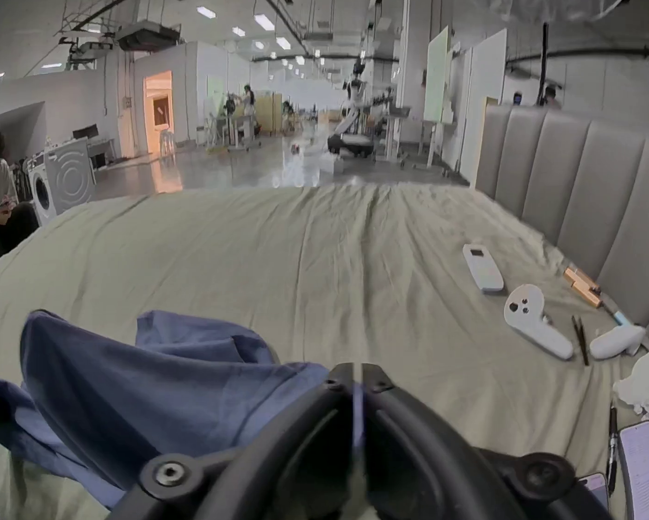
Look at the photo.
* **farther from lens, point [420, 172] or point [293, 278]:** Point [420, 172].
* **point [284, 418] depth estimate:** 0.072 m.
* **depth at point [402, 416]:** 0.070 m.
